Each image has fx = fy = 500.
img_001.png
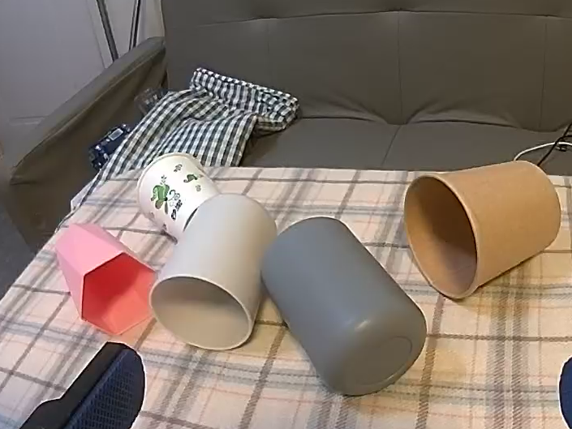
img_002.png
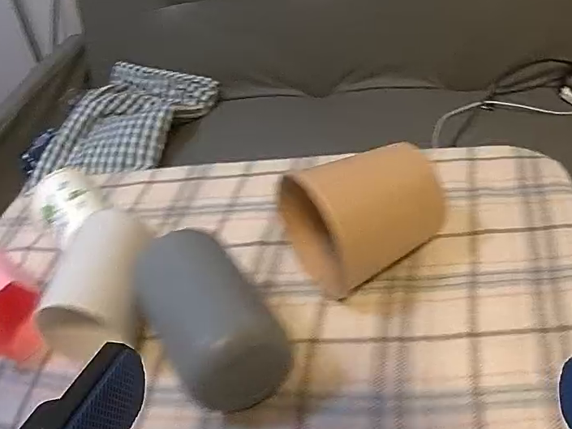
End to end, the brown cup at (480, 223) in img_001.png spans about 116 millimeters.
